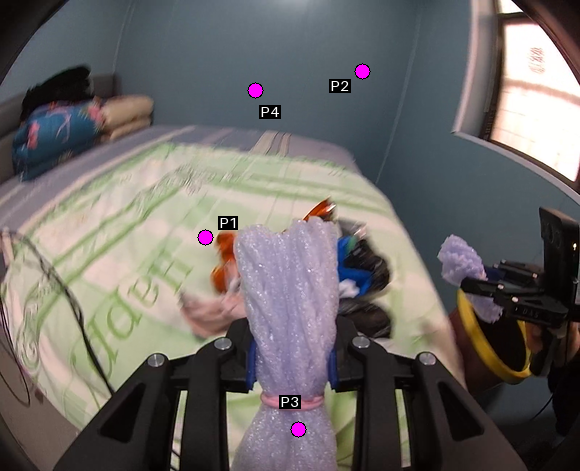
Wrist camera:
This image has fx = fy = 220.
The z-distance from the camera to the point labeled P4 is 1383 mm.
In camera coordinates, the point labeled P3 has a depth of 64 mm.
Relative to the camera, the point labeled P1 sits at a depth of 385 mm.
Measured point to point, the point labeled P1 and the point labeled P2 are 1671 mm apart.
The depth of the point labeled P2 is 1210 mm.
